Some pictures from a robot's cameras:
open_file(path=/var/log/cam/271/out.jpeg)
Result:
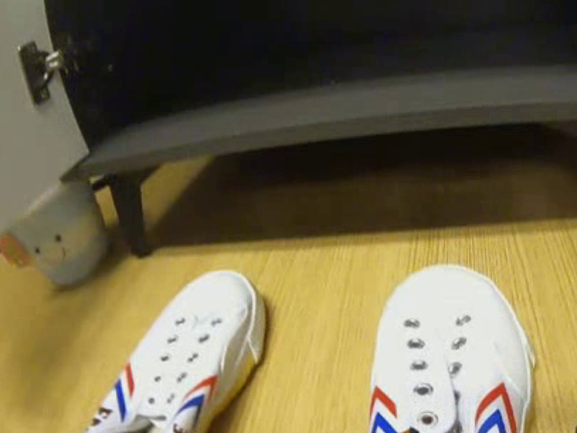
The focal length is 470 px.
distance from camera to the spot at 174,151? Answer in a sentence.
The z-distance from the camera to the spot at 174,151 is 40.4 centimeters.
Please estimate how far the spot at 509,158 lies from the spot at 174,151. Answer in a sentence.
From the spot at 509,158 to the spot at 174,151 it is 34.8 centimeters.
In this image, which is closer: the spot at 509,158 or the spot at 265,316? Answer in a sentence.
Weighing the spot at 509,158 against the spot at 265,316 for camera distance, the nearer is the spot at 265,316.
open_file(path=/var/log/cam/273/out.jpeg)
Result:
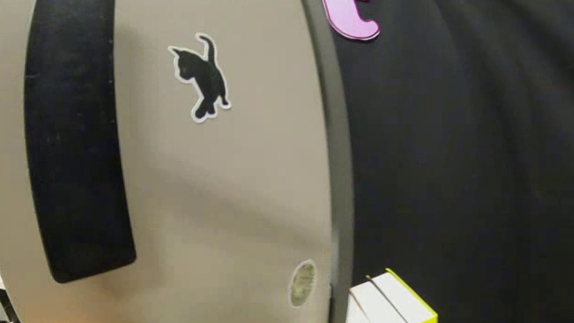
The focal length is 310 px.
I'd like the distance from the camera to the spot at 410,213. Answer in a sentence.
The z-distance from the camera to the spot at 410,213 is 80.8 centimeters.
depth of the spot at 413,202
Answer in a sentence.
The spot at 413,202 lies at roughly 80.9 centimeters from the camera.
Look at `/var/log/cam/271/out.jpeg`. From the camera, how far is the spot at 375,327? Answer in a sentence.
The spot at 375,327 is at a depth of 31.6 centimeters.
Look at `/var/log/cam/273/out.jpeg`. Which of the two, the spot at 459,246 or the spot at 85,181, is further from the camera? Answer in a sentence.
Between the spot at 459,246 and the spot at 85,181, the more distant from the lens is the spot at 459,246.
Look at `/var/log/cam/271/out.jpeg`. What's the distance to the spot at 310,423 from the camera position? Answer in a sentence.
The range from the camera to the spot at 310,423 is 26.4 centimeters.
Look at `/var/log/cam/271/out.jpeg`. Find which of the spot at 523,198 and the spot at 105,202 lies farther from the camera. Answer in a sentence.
As for the spot at 523,198 and the spot at 105,202, the farther away is the spot at 105,202.
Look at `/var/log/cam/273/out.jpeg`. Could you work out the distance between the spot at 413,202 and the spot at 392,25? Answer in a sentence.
The Euclidean distance from the spot at 413,202 to the spot at 392,25 measures 62.8 centimeters.
